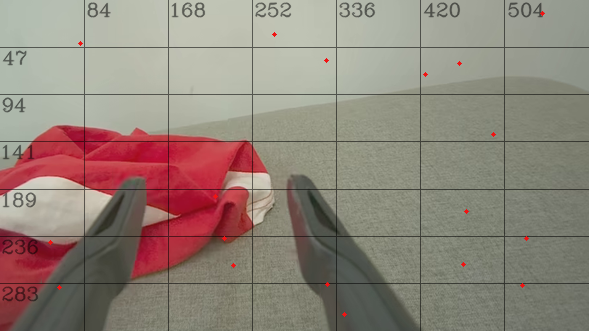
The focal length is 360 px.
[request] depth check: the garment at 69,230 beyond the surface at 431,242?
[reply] No.
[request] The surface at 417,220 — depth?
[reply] Approx. 25.5 centimeters.
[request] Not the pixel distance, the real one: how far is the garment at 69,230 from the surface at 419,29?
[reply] Approx. 56.8 centimeters.
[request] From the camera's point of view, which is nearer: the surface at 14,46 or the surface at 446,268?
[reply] The surface at 446,268.
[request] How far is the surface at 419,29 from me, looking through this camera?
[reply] Approx. 58.9 centimeters.
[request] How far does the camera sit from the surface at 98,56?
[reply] Approx. 55.1 centimeters.
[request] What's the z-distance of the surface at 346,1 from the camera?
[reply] Approx. 55.8 centimeters.
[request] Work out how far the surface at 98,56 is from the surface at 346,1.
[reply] Approx. 40.2 centimeters.
